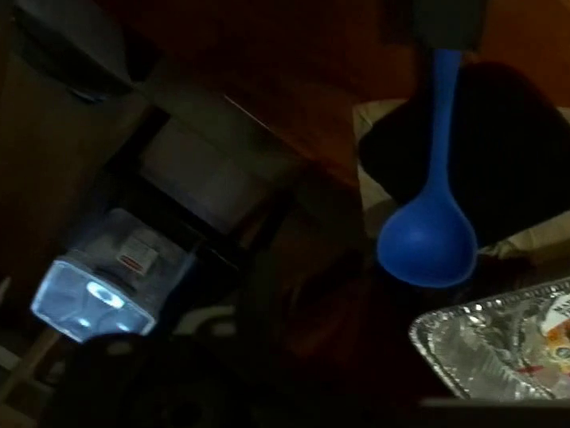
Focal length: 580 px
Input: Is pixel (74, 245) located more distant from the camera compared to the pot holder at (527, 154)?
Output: yes
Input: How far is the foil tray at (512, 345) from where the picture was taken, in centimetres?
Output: 59 cm
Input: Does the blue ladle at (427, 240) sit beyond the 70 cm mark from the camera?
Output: no
